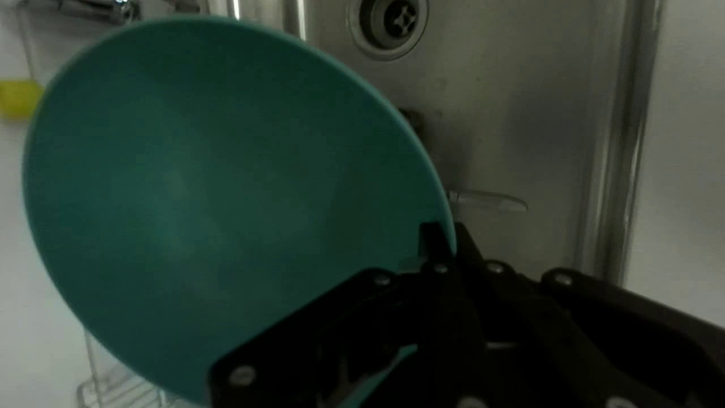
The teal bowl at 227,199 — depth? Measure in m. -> 0.220
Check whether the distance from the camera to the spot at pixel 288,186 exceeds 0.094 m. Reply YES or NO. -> YES.
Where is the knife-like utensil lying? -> It is lying in the metal sink.
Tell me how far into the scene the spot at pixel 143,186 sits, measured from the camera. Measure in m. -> 0.206
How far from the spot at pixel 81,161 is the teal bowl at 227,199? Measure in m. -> 0.066
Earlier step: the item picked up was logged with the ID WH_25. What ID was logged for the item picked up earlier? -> WH_25
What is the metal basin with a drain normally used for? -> Washing dishes
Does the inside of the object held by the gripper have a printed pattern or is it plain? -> It is plain, with no printed pattern.
